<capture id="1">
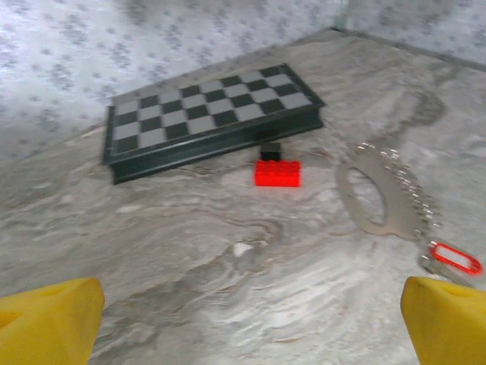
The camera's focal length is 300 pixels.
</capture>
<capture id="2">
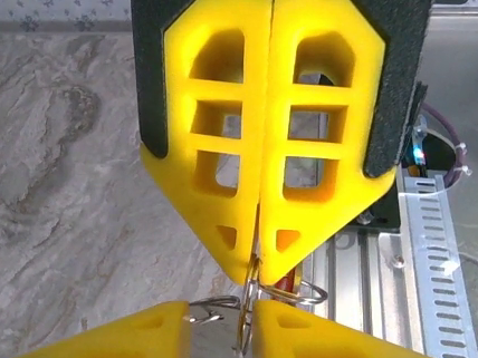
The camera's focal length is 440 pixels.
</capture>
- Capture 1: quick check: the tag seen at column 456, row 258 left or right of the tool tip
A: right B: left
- A
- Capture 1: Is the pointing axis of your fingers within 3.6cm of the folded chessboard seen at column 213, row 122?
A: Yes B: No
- B
